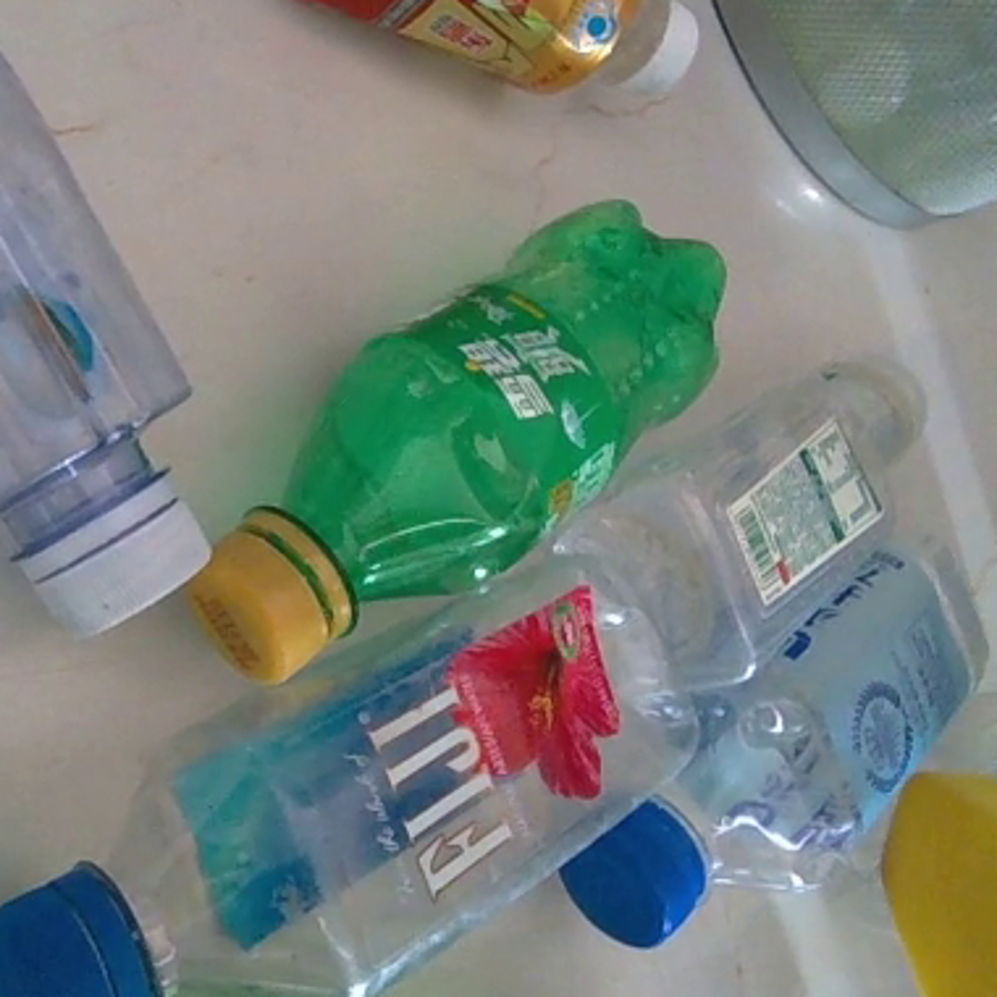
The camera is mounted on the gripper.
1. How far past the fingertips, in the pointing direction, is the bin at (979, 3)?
31.4 cm.
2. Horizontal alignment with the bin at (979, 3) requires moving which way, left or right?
Right.
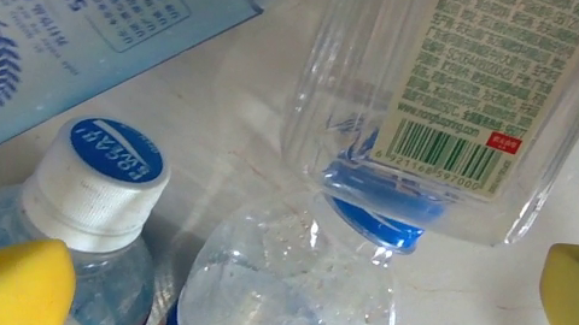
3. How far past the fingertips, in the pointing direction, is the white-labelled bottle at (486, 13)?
0.8 cm.
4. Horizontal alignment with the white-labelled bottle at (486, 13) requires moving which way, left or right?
Right.
